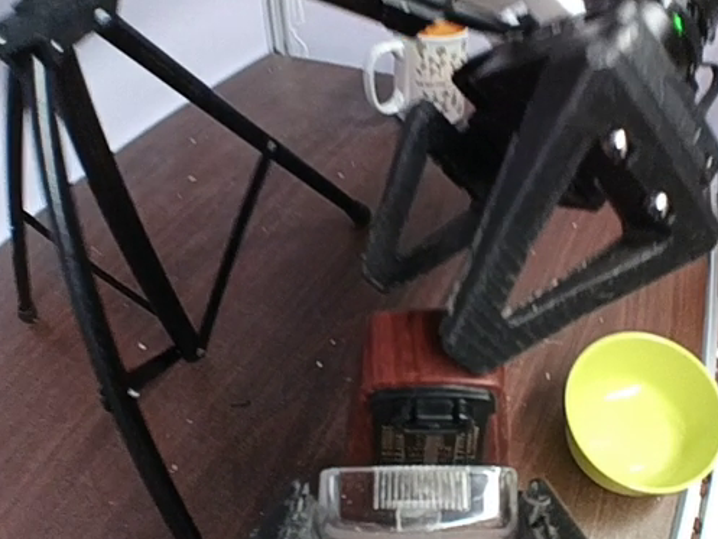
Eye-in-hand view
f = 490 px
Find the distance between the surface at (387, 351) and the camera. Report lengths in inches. The depth is 5.1 in.
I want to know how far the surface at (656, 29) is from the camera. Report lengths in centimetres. Its depth is about 12.3 cm.
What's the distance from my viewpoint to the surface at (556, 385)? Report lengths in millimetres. 326 mm from the camera.
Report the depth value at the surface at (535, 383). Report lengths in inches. Approximately 12.9 in.
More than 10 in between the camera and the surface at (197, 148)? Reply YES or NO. YES
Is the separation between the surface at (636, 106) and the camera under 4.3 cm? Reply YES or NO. NO
